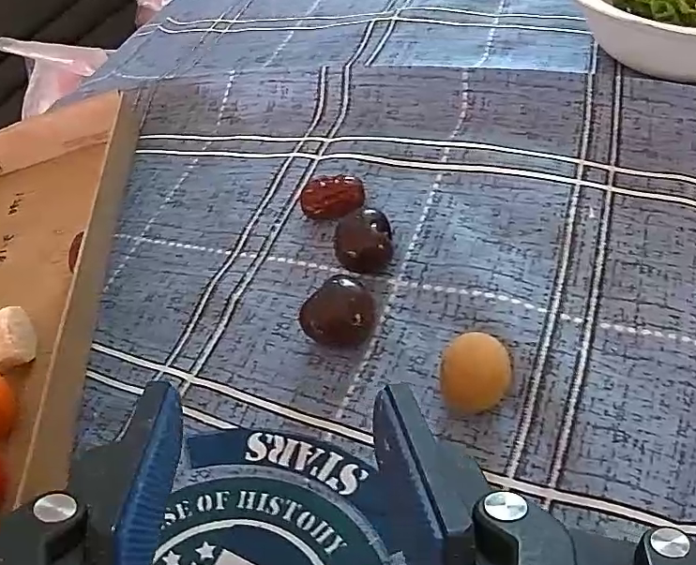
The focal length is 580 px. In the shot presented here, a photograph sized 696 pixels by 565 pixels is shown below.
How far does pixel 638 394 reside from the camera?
0.623 ft

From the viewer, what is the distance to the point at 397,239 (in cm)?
26.5

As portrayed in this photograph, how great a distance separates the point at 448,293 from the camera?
0.238 metres

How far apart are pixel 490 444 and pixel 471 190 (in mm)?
125

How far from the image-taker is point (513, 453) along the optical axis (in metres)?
0.192

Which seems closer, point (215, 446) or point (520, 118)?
point (215, 446)

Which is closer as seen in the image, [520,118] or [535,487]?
[535,487]

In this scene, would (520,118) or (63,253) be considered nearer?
(520,118)

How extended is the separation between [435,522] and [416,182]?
22.2 centimetres

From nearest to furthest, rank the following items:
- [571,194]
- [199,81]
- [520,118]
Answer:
[571,194]
[520,118]
[199,81]

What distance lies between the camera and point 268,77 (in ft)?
1.143

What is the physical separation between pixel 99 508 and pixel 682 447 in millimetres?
184

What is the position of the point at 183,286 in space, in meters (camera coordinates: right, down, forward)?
(-0.082, 0.002, 0.280)

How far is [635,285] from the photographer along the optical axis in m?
0.214

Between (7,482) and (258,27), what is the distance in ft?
1.240

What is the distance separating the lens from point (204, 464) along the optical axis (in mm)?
219

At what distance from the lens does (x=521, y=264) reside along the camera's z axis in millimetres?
238

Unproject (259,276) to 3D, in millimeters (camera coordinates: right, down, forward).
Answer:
(-42, -3, 273)

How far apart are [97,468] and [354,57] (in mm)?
335

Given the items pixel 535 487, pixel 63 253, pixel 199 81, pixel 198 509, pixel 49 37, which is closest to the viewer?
pixel 535 487

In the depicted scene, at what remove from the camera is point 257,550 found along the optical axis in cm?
19.3

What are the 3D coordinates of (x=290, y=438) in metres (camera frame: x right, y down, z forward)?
(-0.021, 0.061, 0.218)

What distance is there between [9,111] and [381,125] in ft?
3.237
